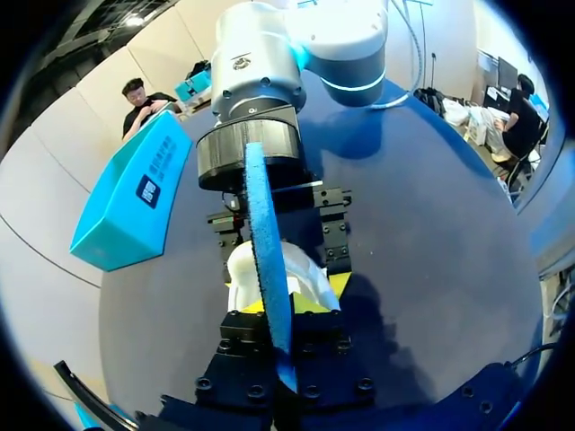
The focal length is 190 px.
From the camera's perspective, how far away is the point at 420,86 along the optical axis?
1.33m

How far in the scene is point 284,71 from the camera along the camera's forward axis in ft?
0.42

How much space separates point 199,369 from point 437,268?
0.33 m

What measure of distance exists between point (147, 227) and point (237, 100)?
0.28 meters

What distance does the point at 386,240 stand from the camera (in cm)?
20.6

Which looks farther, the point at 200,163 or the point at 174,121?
the point at 174,121

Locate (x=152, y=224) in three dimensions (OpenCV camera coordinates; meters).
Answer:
(-0.249, 0.007, 0.291)

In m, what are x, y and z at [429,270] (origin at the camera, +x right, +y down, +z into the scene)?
(0.167, 0.059, 0.170)

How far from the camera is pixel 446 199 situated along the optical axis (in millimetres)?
200

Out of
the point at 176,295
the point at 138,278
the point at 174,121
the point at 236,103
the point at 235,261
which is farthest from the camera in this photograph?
the point at 174,121

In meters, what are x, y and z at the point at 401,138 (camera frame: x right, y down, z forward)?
(0.210, -0.148, 0.277)

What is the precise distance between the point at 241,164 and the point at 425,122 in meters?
0.41

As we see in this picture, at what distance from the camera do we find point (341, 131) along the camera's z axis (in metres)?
0.33

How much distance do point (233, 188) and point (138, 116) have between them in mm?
1733

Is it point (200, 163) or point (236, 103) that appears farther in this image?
point (236, 103)

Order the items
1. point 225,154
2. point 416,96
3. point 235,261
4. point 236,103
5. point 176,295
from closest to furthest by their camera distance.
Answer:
point 225,154 < point 235,261 < point 236,103 < point 176,295 < point 416,96

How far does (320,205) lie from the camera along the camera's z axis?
0.482 feet

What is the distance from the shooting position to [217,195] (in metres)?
0.33

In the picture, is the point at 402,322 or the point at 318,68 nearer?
the point at 402,322

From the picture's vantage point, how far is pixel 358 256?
20.7 cm

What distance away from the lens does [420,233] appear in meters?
0.19

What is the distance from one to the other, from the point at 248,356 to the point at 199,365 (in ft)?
0.70

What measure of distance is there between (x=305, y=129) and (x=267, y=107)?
0.24m
